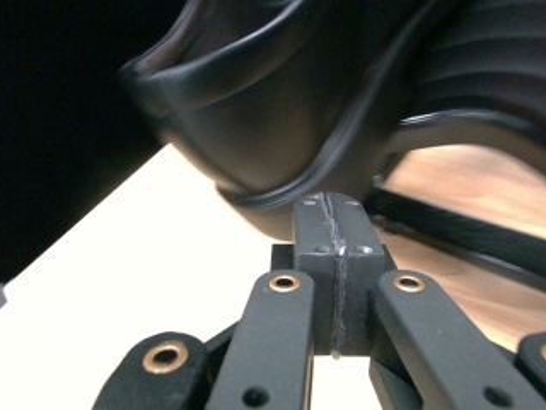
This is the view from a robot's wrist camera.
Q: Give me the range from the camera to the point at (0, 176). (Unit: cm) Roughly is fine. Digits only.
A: 88
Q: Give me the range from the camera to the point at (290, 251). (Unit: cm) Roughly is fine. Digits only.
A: 10
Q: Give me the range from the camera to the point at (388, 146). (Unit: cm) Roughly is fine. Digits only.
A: 19
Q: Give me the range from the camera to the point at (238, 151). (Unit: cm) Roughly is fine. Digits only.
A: 14
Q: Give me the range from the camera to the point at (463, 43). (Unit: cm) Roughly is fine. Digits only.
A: 17
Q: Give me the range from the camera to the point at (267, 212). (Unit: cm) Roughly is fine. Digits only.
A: 17
